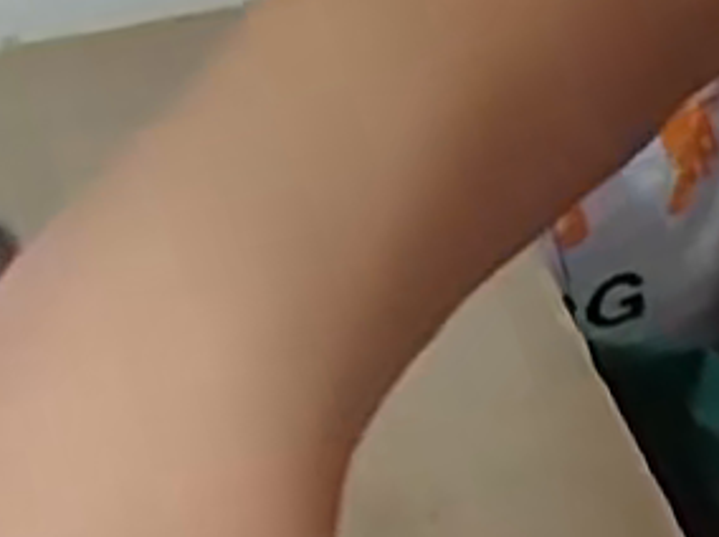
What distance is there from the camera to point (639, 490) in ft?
1.17

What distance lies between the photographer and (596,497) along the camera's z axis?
35.3 cm

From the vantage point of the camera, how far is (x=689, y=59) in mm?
275

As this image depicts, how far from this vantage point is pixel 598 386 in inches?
14.58

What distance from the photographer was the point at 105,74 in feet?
1.63
